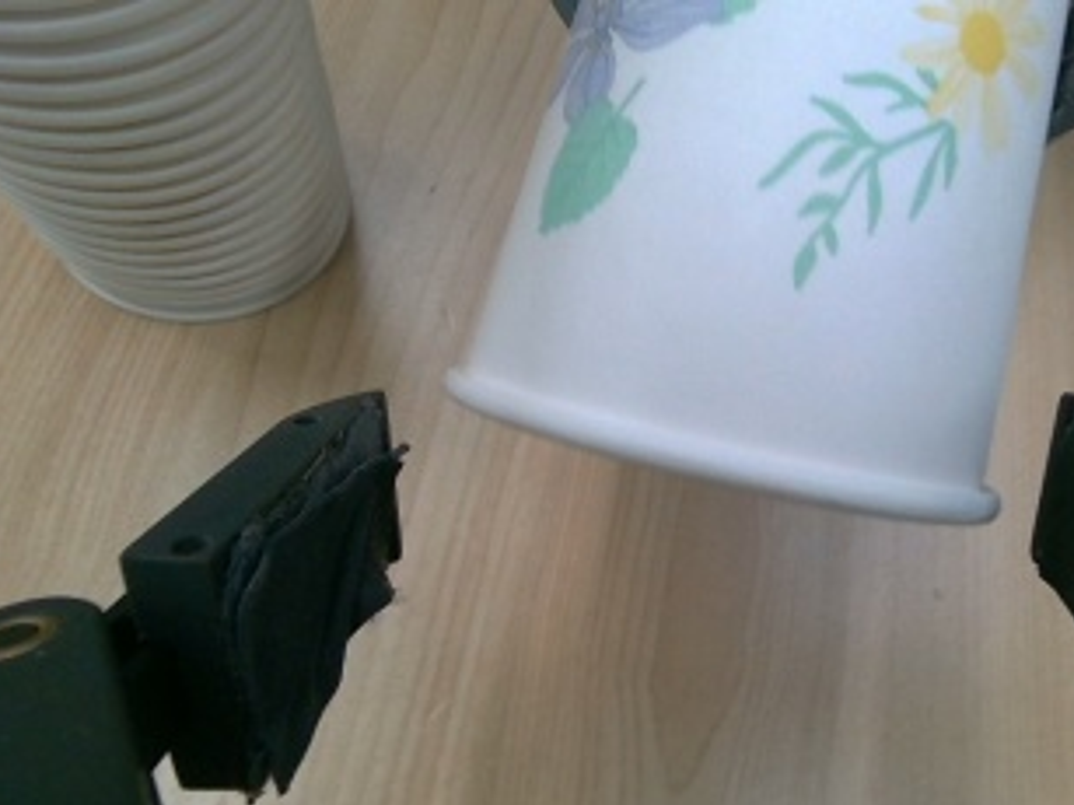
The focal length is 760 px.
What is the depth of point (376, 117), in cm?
21.8
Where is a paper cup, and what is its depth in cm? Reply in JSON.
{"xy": [750, 316], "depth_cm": 6.6}
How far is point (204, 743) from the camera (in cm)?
6.4
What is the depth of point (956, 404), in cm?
7.1
